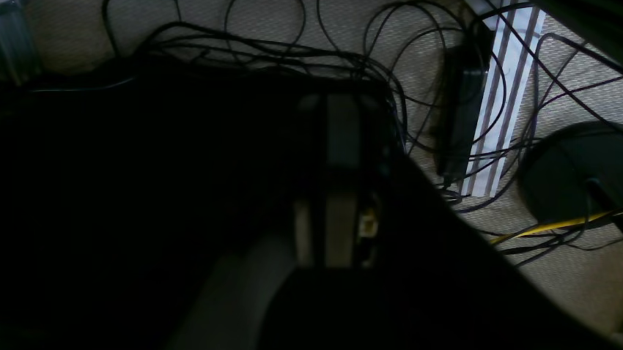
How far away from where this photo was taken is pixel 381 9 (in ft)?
1.923

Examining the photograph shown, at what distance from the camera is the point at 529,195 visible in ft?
2.279

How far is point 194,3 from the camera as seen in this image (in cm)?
63.4

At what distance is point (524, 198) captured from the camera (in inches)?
27.73

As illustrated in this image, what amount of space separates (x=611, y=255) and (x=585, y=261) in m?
0.046

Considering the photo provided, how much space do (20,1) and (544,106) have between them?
0.874 metres

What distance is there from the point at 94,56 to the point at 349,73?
46.0 centimetres

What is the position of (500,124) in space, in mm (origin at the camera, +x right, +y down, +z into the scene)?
(306, -81, 621)

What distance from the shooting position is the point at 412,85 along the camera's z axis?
64.4cm

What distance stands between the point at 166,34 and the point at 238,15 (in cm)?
13.3

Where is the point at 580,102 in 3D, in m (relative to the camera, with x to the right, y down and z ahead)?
(0.431, -0.115, 0.604)

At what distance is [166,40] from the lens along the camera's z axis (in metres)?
0.673

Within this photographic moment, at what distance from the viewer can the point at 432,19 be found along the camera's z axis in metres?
0.579

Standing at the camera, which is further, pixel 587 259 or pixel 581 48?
pixel 587 259

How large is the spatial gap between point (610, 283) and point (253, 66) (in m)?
0.815

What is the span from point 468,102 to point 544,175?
20.9 cm

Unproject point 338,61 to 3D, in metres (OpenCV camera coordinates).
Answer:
(0.046, -0.189, 0.647)

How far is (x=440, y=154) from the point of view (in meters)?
0.679

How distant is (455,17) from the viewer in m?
0.576
